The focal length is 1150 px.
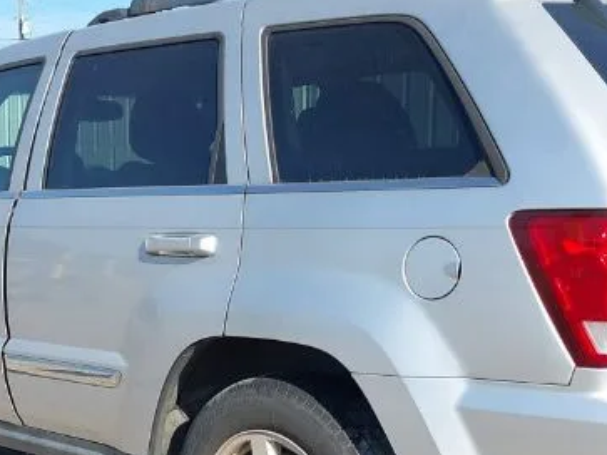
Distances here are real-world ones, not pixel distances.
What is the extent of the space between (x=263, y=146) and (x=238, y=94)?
0.71 feet

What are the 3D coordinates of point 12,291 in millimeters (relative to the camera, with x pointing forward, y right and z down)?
(3990, -1024, 225)

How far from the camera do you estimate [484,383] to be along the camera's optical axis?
2828 millimetres

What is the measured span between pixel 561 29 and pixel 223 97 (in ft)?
3.47

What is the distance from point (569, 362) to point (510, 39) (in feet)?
2.80

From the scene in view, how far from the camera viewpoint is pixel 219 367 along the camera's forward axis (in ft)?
11.7

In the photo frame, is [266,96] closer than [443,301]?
No

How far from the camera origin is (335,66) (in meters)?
3.37

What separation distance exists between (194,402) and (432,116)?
3.95 ft

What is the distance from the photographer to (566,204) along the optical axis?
275 centimetres

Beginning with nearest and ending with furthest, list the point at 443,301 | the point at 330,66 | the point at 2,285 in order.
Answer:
the point at 443,301
the point at 330,66
the point at 2,285

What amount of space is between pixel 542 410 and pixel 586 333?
0.21m

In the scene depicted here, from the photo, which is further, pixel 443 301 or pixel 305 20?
pixel 305 20

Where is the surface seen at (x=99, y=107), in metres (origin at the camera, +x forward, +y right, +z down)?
(4.02, -0.71, -0.41)

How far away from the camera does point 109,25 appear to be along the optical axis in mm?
4098

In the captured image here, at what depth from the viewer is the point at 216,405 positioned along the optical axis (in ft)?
11.1

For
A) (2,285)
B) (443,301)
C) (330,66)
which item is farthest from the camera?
(2,285)

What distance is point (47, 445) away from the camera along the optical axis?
3974 mm

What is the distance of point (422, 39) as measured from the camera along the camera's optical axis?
3.18 m

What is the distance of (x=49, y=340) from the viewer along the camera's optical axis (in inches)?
152

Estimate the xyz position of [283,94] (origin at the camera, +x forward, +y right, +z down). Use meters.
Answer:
(3.46, -0.06, -0.39)

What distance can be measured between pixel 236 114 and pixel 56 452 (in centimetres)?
138

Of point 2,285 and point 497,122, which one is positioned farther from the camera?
point 2,285
